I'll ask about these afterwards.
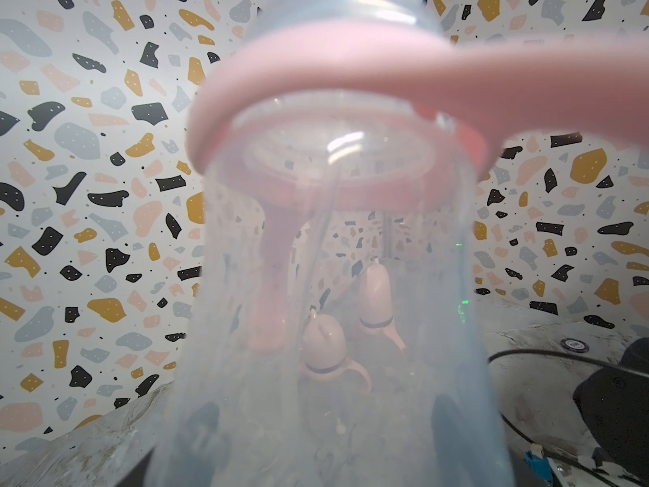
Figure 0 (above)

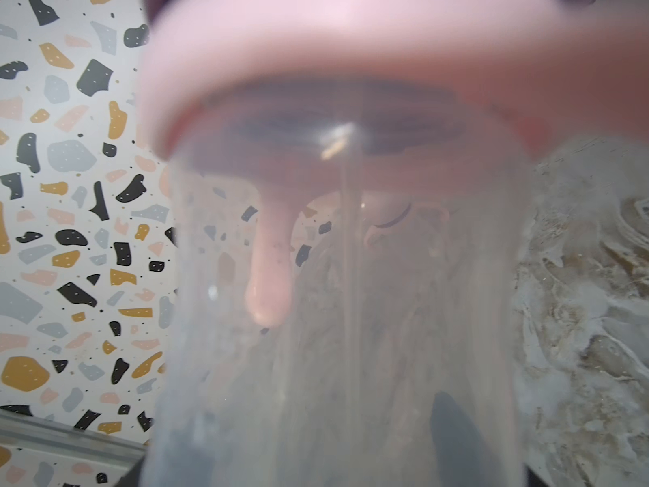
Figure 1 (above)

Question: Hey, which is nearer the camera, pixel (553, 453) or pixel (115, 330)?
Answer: pixel (553, 453)

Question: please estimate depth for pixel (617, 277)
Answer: around 27.0 cm

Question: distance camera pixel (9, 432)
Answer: around 45.9 cm

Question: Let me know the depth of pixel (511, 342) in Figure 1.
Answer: around 30.0 cm

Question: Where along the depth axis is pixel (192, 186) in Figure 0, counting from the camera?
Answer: around 57.7 cm

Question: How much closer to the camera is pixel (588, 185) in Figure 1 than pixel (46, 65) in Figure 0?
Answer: 9.0 cm

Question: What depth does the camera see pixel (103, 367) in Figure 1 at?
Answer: around 52.3 cm

